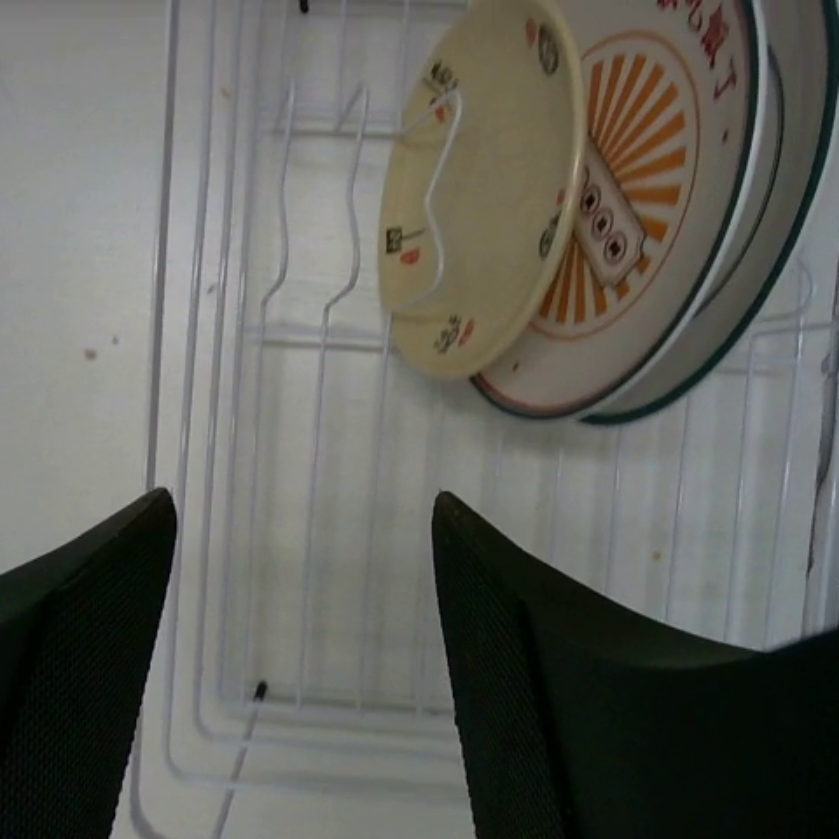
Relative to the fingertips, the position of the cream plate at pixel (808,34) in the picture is higher.
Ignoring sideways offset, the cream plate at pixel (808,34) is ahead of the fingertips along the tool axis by 0.12 m.
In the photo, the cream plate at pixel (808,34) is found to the right of the gripper.
